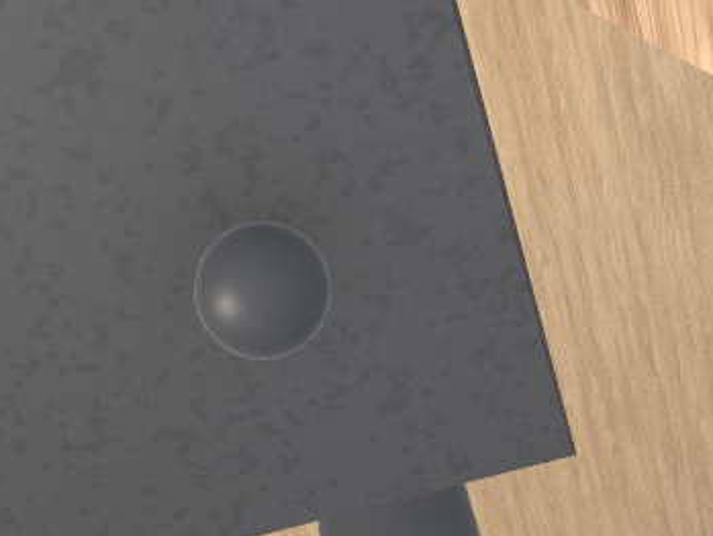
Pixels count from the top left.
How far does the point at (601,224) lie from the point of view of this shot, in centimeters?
113.2 centimeters
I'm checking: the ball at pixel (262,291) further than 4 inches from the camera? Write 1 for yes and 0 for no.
1
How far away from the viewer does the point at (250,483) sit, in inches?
12.3 inches
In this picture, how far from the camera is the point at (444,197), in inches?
10.3 inches
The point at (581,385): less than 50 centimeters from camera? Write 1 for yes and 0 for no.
0
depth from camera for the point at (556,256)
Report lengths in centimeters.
115.1 centimeters
